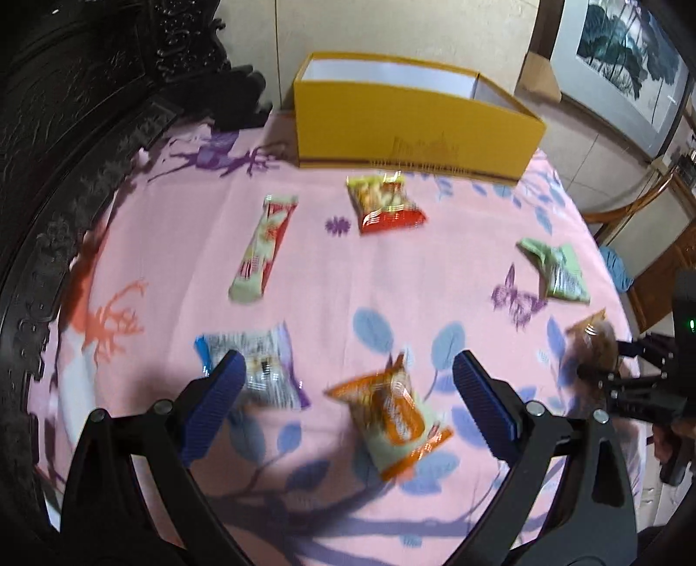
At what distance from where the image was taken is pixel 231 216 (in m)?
0.27

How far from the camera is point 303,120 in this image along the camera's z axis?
261mm

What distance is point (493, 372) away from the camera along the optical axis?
190 millimetres

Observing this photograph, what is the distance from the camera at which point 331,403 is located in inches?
6.90

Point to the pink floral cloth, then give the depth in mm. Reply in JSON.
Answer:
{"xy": [391, 283], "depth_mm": 233}

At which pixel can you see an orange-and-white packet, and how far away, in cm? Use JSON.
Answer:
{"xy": [391, 418], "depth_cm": 15.8}

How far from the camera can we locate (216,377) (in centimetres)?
8.4

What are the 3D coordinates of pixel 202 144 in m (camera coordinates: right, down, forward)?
(-0.240, -0.219, 0.355)

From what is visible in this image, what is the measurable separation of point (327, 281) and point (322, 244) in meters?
0.04

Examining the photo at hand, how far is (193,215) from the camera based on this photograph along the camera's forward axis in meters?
0.27

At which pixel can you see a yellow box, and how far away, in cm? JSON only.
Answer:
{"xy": [413, 126], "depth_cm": 26.7}

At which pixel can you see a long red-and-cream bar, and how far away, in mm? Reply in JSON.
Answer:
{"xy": [263, 248], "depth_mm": 230}

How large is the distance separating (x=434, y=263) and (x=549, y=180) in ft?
1.15

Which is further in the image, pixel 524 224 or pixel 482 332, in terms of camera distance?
pixel 524 224

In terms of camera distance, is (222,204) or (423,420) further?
(222,204)

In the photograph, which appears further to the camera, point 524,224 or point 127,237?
point 524,224

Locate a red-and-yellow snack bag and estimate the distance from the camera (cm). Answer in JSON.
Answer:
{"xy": [383, 202], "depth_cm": 27.2}

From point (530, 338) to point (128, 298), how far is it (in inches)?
15.81

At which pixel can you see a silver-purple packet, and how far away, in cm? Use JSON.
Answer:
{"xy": [260, 370], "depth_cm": 16.7}

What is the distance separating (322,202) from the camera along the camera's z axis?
28.6 cm

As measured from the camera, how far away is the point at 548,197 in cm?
33.3

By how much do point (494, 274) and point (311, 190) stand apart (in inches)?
8.68

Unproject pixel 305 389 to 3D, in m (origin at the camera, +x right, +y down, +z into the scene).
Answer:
(-0.030, 0.082, 0.180)
